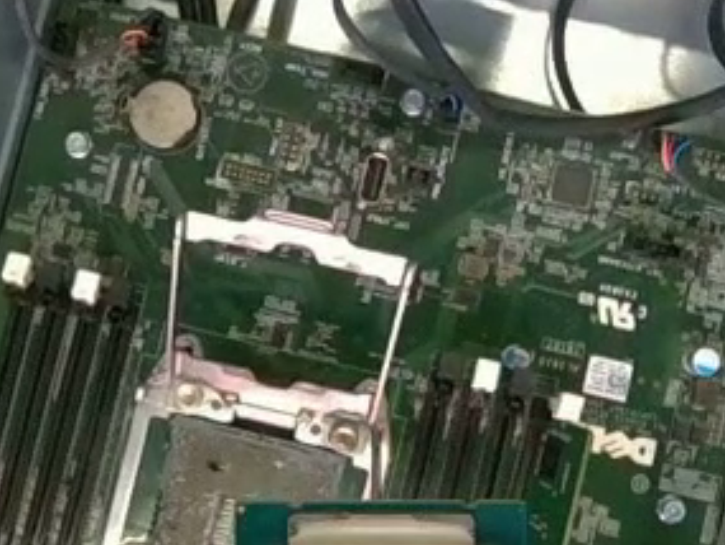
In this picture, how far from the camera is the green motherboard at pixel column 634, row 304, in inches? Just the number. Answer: 11.8
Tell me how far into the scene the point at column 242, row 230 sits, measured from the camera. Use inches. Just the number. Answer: 11.6
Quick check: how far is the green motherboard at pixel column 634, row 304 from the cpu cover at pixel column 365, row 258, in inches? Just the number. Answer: 3.2
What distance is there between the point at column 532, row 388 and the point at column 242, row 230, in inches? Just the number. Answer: 3.8
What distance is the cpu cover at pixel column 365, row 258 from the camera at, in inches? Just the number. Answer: 11.7
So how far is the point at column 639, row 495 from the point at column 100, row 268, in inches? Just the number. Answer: 6.7
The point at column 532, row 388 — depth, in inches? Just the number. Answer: 11.7
